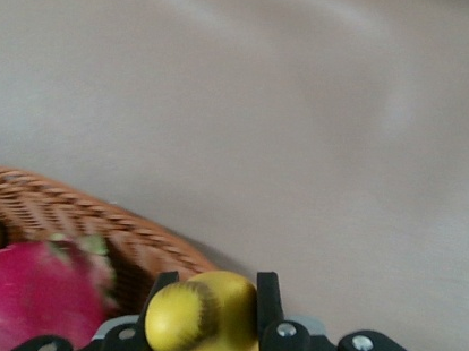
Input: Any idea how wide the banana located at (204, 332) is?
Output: About 2.1cm, judging by the image.
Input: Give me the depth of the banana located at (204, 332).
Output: Roughly 11.8cm from the viewpoint.
